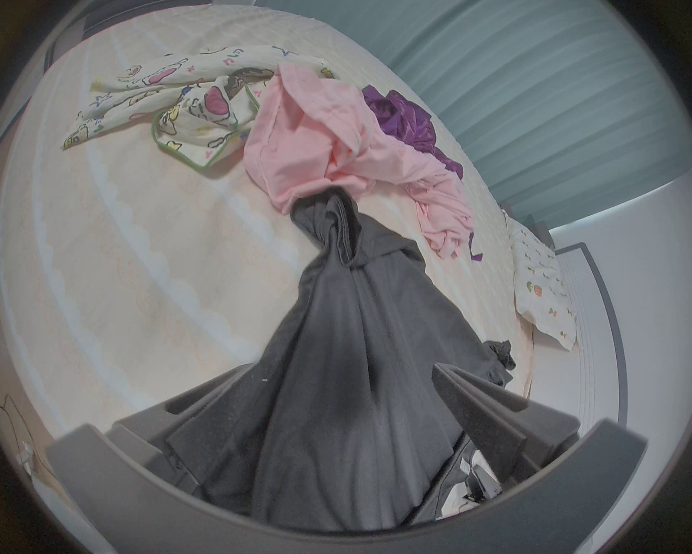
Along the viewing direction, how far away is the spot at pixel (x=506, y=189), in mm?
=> Around 1009 millimetres.
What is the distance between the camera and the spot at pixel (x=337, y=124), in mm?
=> The depth is 132 millimetres.
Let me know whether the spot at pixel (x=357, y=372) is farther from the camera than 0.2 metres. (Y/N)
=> N
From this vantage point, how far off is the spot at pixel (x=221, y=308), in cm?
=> Close to 11.4 centimetres.
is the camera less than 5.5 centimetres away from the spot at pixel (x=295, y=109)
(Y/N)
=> N
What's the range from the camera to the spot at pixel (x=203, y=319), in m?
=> Depth: 0.106 metres.
